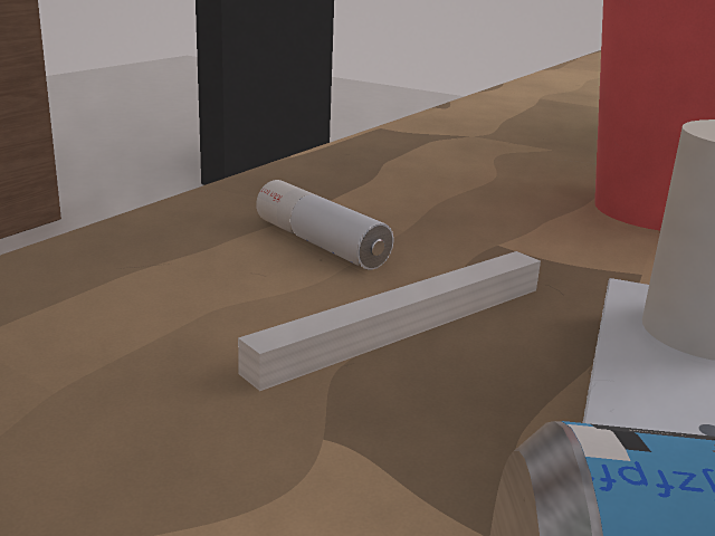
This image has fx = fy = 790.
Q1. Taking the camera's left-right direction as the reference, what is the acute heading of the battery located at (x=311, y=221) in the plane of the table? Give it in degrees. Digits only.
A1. 49

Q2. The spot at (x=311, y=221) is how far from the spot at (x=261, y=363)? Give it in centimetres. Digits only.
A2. 10.3

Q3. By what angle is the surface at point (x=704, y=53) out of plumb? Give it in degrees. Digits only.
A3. 7

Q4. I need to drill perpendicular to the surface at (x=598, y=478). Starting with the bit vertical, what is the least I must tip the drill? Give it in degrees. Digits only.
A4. 3

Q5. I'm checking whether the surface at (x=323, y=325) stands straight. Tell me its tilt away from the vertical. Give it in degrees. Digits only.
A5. 89

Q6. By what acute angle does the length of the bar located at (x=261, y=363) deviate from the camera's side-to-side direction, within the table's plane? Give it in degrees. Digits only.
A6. 39

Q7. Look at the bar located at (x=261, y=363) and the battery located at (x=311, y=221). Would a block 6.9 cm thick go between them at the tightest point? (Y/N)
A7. N

